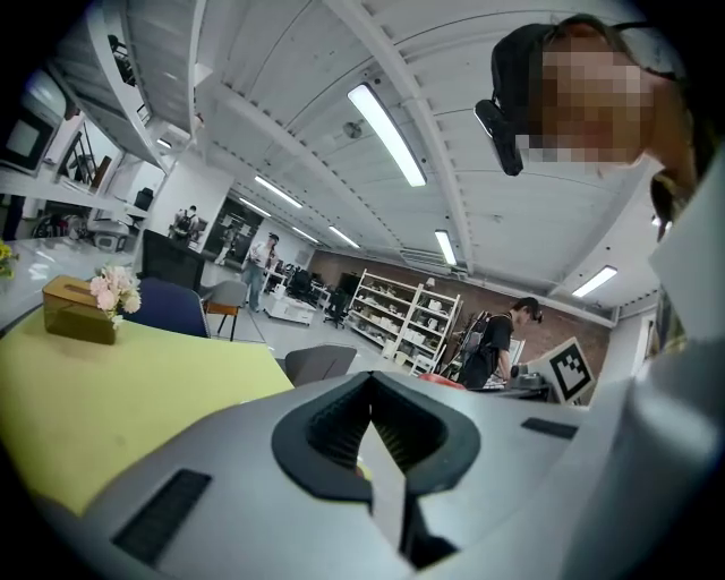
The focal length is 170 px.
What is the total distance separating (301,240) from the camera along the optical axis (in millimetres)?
5204

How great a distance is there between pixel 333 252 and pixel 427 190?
12.340ft

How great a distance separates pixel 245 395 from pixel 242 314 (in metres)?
2.964

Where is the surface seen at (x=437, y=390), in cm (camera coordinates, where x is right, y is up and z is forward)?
(3.7, -5.2, 7.6)

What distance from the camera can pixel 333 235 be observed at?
16.772 ft

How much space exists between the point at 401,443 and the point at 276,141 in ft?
10.814

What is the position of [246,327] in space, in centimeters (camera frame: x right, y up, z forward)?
(-180.9, -59.8, 227.5)

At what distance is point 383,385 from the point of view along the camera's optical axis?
0.298 feet

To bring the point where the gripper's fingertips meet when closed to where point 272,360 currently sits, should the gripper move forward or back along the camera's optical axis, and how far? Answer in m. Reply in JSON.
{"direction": "forward", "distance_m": 0.474}

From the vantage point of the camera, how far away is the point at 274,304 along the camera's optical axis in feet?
10.319

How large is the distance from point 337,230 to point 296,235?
4.714 feet

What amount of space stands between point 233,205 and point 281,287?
3347mm

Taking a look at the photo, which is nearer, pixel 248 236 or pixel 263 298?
pixel 263 298

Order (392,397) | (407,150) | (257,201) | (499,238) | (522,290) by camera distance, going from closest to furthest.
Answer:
1. (392,397)
2. (407,150)
3. (499,238)
4. (522,290)
5. (257,201)

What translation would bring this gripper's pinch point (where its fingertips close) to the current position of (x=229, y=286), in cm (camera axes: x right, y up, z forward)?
(-126.4, 8.0, 123.5)

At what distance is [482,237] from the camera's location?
9.022ft

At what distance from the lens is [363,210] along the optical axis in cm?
352.2

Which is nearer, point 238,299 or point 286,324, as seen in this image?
point 238,299

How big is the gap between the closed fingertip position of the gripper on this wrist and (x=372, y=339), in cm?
485.8

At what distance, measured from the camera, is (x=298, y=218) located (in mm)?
5042

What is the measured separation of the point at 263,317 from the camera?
3.021 meters

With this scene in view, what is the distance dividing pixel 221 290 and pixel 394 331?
156.85 inches

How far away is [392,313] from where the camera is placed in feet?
15.163

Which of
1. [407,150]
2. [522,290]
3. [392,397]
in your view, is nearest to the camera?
[392,397]

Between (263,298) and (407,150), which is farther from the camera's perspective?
(263,298)

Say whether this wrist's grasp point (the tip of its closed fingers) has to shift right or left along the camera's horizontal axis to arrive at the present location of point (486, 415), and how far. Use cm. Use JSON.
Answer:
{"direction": "right", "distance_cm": 4.5}

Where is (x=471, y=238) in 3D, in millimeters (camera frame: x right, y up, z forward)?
(2070, 980, 2940)
